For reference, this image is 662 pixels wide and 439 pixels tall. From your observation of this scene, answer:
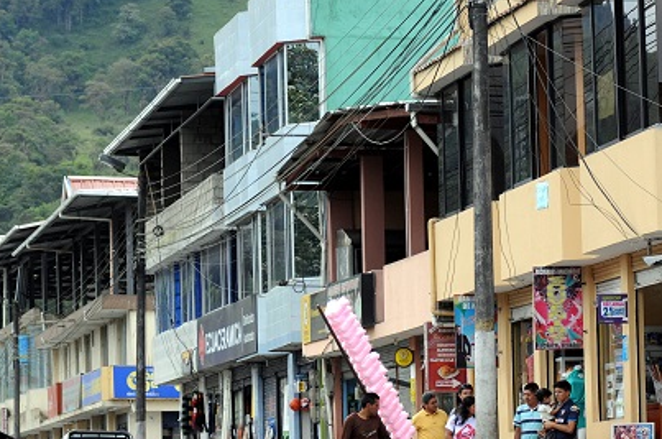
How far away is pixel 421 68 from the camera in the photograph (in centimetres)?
3372

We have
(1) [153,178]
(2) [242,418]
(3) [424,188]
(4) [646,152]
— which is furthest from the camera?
(1) [153,178]

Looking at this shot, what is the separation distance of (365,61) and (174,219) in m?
13.9

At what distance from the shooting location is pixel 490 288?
26321mm

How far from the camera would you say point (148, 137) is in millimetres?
57060

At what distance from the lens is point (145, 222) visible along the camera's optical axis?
2235 inches

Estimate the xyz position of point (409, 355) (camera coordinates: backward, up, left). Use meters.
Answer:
(-35.78, -2.43, -1.40)

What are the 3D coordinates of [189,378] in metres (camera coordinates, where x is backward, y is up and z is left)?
(-54.74, -4.35, 3.85)

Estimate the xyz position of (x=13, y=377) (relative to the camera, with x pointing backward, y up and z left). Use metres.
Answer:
(-79.49, -6.26, 12.59)

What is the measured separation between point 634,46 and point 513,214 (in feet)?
15.8

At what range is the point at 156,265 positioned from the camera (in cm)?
5717

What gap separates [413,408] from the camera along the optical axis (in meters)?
37.2

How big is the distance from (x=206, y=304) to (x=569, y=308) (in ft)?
82.1

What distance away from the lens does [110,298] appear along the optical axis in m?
63.9

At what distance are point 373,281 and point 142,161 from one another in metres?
19.9

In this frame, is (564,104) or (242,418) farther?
(242,418)

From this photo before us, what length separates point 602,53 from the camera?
2663 centimetres

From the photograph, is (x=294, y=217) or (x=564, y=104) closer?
(x=564, y=104)

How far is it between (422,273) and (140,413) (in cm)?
1837

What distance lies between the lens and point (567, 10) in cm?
2767

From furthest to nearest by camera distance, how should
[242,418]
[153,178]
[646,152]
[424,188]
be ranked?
1. [153,178]
2. [242,418]
3. [424,188]
4. [646,152]

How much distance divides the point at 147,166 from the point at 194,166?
17.5 feet
